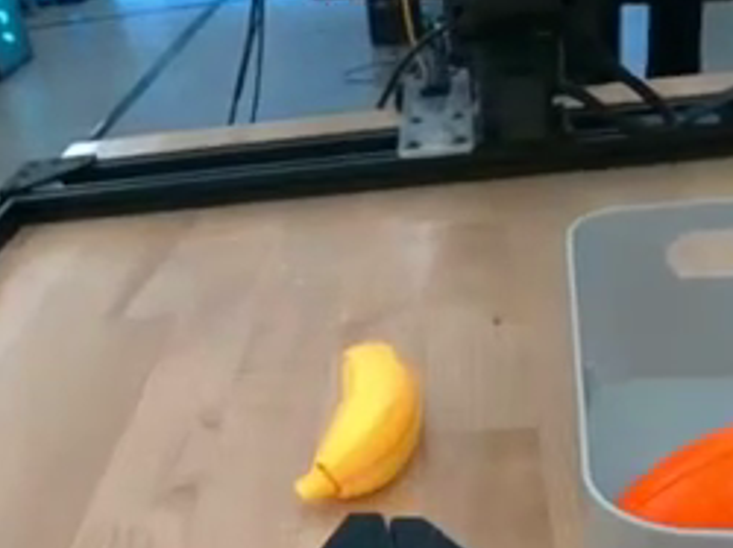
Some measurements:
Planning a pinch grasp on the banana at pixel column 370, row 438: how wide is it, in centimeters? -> 3.5 centimeters
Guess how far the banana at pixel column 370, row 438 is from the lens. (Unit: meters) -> 0.370 meters
